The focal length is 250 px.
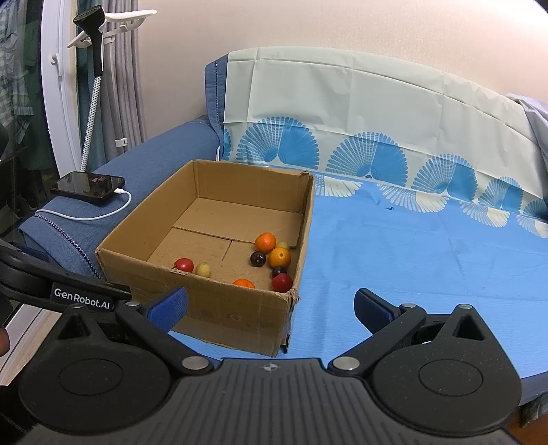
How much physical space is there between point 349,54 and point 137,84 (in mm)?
917

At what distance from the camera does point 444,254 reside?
1.699 feet

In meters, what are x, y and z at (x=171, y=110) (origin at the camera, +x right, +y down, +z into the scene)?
(-0.454, -0.538, 1.009)

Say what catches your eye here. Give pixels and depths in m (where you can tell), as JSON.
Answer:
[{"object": "pale green fruit", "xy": [203, 269]}, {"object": "white stand", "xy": [92, 103], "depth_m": 0.634}, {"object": "red strawberry", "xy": [184, 264]}, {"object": "open cardboard box", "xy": [219, 305], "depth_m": 0.298}, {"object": "blue patterned cover", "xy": [428, 246], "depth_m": 0.544}, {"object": "black phone", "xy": [87, 183], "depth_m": 0.382}]

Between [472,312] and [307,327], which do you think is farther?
[307,327]

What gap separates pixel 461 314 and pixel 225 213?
0.546 meters

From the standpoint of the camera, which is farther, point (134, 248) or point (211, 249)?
point (211, 249)

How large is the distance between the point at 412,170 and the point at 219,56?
2.776 ft

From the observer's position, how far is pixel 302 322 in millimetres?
385

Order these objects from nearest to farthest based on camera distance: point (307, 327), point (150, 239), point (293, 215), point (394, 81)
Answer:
point (307, 327) → point (150, 239) → point (293, 215) → point (394, 81)

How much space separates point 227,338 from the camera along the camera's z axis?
0.334 m

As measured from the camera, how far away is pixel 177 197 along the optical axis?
1.747 feet

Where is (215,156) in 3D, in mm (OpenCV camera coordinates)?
(-179, -229, 777)

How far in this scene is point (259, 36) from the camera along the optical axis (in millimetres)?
764

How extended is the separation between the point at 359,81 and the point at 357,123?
14.2cm

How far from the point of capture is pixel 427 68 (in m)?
0.610

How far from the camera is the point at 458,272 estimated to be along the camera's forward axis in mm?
467

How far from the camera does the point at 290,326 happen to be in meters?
0.321
